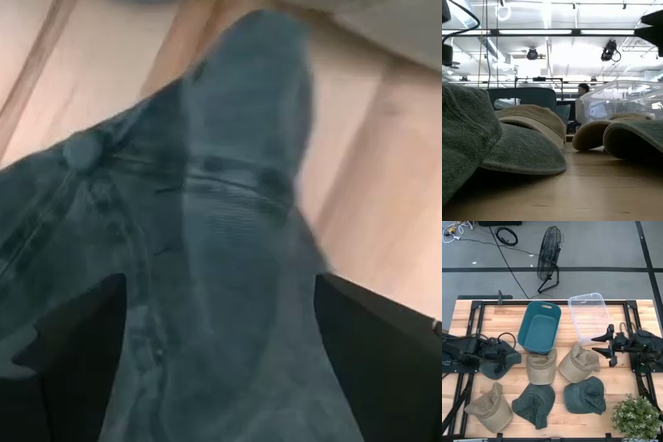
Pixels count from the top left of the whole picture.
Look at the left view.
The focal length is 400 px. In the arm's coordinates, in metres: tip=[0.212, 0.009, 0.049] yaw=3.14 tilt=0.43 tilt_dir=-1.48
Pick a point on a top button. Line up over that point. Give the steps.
Top button: pixel (82, 150)
Going straight down, the gripper lands at: (218, 281)
Gap right in the picture ≈ -0.055 m
Gap up in the picture ≈ 0.054 m
Picture right, in the arm's axes = (cos(yaw), sin(yaw)) = (cos(3.14), sin(3.14)) = (-1.000, 0.002)
Picture up, in the arm's axes = (-sin(yaw), cos(yaw)) = (-0.002, -1.000)
Move = gap right × picture right + gap up × picture up = -0.055 × (-1.000, 0.002) + 0.054 × (-0.002, -1.000) = (0.055, -0.054) m
New position = tip + move = (0.212, 0.009) + (0.055, -0.054) = (0.267, -0.045) m
Distance to move = √(0.055² + (-0.054)²) = 0.077 m
Lined up before moving (within 0.02 m)? 0.077 ≥ 0.02, so no
